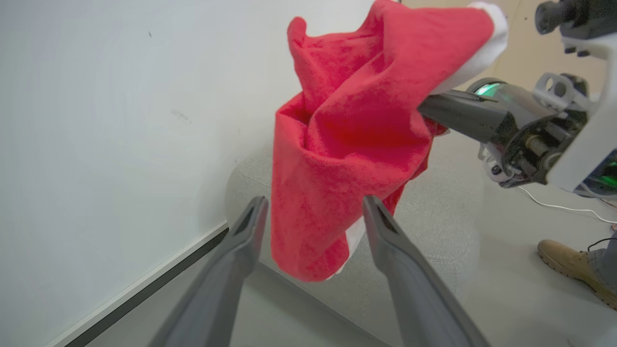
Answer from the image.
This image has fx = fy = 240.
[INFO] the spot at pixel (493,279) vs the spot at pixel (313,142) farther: The spot at pixel (493,279)
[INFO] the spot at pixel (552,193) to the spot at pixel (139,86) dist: 160.0 centimeters
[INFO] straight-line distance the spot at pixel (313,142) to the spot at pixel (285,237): 7.7 centimeters
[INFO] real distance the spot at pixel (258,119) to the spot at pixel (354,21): 67.7 centimeters
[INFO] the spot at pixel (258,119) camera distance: 75.7 centimeters
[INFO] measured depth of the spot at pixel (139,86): 45.6 centimeters
